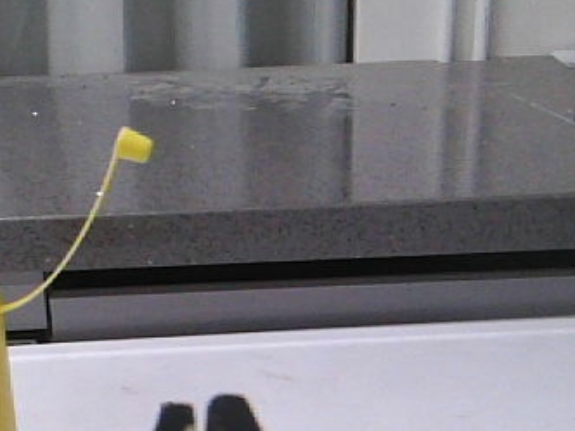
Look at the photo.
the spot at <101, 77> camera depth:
108.7 cm
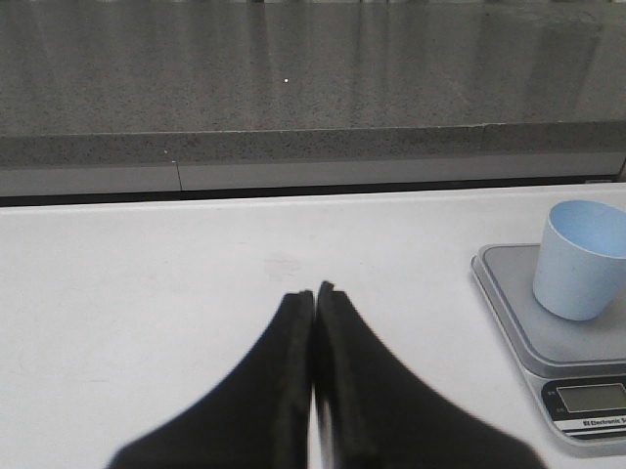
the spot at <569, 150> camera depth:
62.0 cm
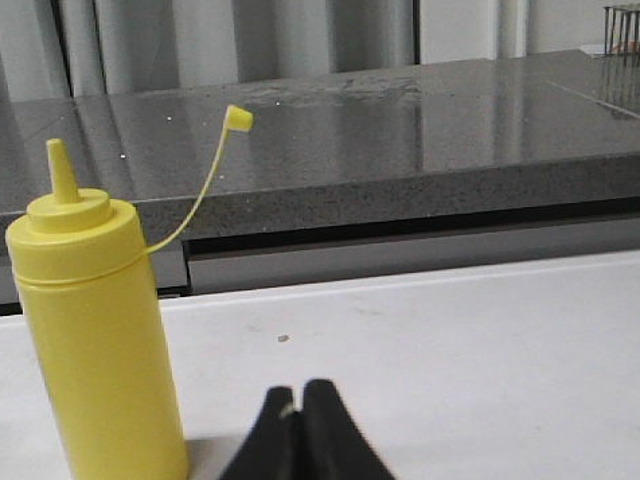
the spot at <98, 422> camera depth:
30.8 cm
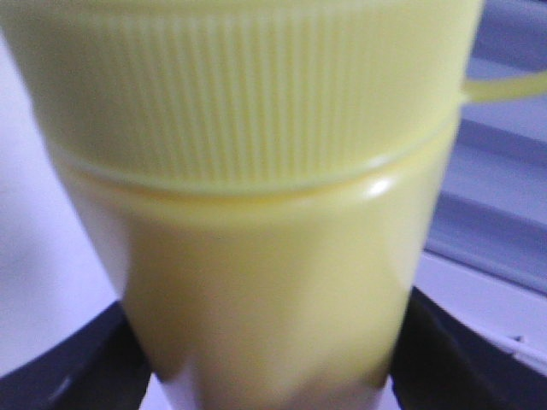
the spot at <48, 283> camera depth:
26.7 cm
